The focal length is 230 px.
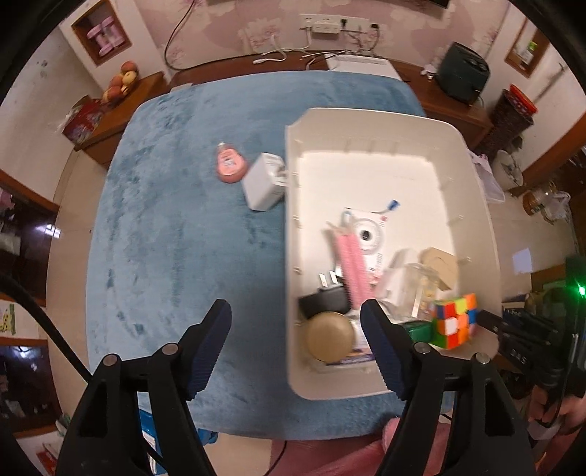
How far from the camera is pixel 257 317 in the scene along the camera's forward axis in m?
0.267

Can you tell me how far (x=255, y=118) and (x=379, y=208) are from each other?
258mm

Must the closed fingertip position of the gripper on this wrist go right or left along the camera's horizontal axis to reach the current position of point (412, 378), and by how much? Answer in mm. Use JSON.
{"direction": "right", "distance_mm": 42}

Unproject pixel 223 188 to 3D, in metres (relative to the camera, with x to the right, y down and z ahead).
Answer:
(-0.102, -0.084, 0.313)

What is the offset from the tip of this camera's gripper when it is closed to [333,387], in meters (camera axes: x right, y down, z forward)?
(0.037, 0.099, 0.049)

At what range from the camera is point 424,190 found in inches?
11.65

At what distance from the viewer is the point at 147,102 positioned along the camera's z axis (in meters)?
0.390

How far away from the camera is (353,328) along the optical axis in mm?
216

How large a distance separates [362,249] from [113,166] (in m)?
0.503

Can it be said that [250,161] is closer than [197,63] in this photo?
Yes

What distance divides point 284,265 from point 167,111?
42.0 centimetres

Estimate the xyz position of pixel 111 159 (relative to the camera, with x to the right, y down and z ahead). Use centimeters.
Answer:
(-98.5, -46.2, 85.3)

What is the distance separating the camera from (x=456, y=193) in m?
0.256

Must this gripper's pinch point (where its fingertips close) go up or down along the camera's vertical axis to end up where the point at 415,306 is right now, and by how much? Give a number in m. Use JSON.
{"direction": "down", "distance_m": 0.035}

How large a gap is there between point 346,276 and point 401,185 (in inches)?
6.74

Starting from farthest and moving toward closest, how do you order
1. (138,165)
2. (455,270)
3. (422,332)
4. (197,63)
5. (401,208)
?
(197,63)
(138,165)
(401,208)
(455,270)
(422,332)

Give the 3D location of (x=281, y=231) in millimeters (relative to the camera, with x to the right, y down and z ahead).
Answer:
(-15, -18, 293)

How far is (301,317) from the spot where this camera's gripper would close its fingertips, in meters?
0.127

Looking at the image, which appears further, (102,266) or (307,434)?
(102,266)

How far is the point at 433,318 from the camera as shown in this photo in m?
0.218

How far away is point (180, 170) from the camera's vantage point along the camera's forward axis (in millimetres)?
327

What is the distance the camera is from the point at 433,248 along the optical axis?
0.827 ft

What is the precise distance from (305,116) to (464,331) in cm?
32.6

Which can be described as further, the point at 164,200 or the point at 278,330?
the point at 164,200

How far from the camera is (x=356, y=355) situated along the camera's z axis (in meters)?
0.218

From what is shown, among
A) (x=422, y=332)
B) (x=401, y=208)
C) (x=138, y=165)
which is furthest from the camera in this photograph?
(x=138, y=165)

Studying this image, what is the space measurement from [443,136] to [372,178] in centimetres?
13.3
